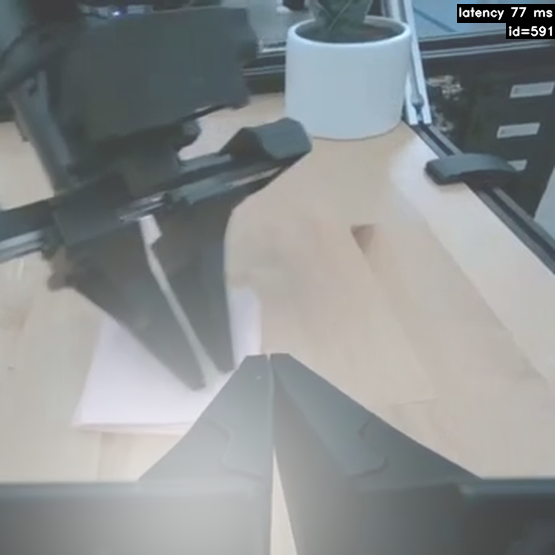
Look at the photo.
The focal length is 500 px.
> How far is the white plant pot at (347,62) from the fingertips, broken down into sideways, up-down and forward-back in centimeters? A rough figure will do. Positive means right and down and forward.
[8, -8, 30]
